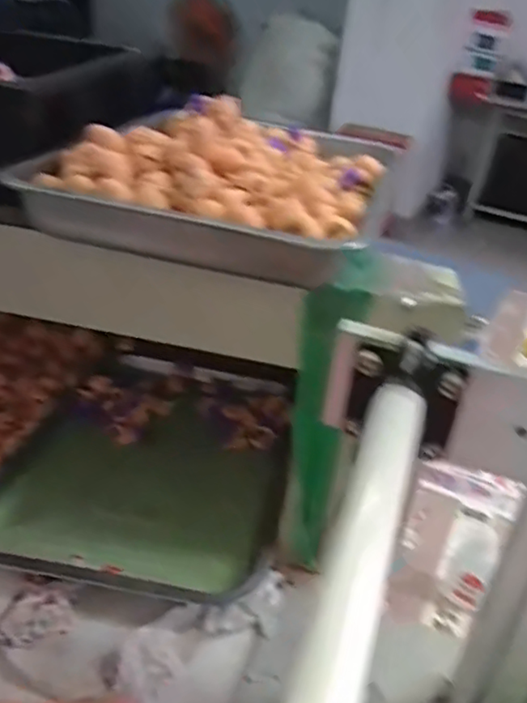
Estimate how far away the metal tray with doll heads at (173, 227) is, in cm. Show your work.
Edges: (4, 167), (373, 239)
Physical size ≈ 31.3 cm
Apparent size = √((373 - 4)² + (239 - 167)²) = 376 px
Focal length ≈ 630 px
Depth = focal length · physical size / apparent size = 630 · 31.3 / 376 = 52.4 cm
